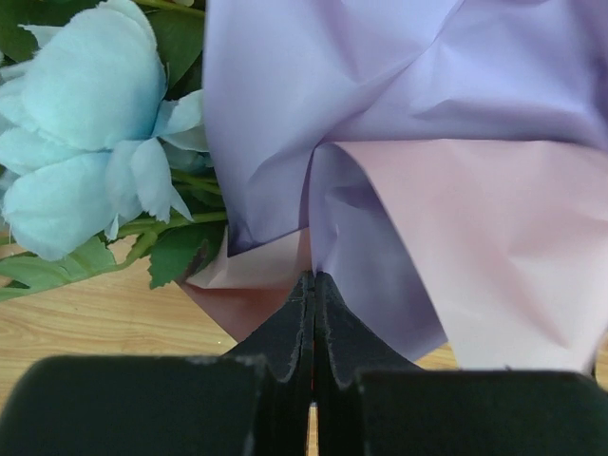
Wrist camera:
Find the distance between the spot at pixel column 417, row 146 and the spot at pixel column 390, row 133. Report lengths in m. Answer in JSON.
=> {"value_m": 0.011}
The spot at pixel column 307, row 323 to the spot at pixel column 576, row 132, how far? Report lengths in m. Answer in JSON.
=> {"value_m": 0.147}
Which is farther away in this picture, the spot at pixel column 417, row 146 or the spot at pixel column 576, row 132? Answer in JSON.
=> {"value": "spot at pixel column 576, row 132"}
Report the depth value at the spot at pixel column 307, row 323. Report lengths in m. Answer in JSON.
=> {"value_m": 0.096}
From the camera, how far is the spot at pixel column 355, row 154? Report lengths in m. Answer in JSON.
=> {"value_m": 0.132}
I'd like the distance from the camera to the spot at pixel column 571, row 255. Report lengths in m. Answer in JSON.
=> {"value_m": 0.143}
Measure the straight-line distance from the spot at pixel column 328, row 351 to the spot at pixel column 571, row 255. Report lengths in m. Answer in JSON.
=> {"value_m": 0.112}
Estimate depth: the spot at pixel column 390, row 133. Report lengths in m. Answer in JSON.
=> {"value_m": 0.148}
